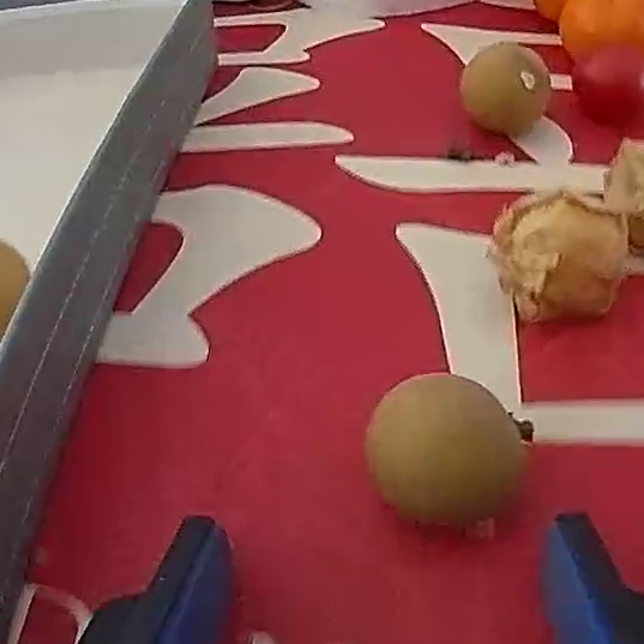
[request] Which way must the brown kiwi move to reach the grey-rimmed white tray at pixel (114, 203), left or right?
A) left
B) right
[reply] A)
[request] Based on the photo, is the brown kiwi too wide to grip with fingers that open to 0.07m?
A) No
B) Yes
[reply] A)
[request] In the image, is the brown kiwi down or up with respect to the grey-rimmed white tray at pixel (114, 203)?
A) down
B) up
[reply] A)
